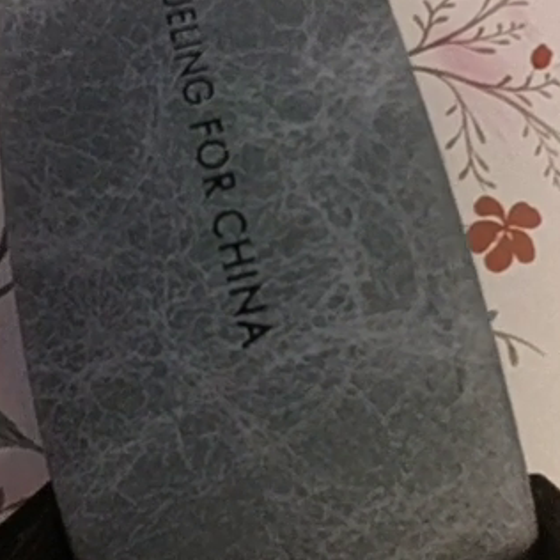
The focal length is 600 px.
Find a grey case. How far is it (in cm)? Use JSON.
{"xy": [270, 381], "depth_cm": 7.5}
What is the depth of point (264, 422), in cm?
7.4
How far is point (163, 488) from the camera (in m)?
0.071
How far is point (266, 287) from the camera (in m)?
0.078
